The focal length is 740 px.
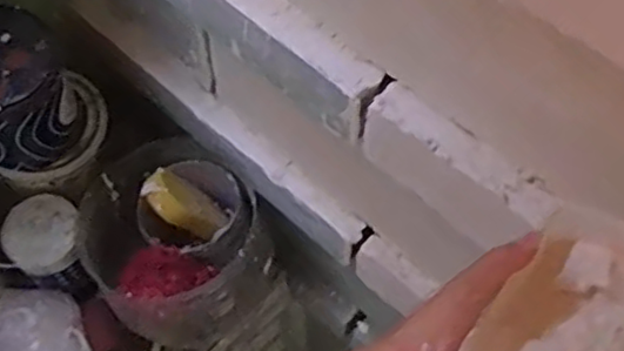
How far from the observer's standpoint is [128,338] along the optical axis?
40.34 inches

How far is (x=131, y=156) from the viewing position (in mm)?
1010

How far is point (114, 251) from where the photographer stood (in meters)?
1.01

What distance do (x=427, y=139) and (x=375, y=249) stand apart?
0.28m

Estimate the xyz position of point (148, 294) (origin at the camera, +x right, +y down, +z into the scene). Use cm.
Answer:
(-21.4, 15.6, 97.1)

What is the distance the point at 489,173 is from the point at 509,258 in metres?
0.20

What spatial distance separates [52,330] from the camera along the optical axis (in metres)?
0.99

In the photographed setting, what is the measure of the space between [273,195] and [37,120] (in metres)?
0.31

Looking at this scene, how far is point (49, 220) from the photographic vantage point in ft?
3.30

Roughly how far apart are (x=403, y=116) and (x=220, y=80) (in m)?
0.39

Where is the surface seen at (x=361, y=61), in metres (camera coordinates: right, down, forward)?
(0.044, -0.102, 0.665)

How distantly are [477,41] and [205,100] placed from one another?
0.44 m

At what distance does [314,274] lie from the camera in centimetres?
121.0

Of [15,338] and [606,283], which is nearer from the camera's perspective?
[606,283]

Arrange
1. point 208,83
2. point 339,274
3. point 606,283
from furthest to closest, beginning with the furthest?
point 339,274 > point 208,83 > point 606,283

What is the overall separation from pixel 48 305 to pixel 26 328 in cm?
4.1

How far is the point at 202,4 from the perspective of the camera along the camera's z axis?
2.484 ft

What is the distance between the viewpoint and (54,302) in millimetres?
995

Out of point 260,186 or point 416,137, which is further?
point 260,186

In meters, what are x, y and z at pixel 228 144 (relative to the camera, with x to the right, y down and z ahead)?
(-0.109, -0.040, 0.975)

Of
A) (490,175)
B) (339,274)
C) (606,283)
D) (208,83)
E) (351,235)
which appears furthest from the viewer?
(339,274)

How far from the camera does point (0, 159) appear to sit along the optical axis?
0.95m

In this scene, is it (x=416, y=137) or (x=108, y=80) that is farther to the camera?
(x=108, y=80)
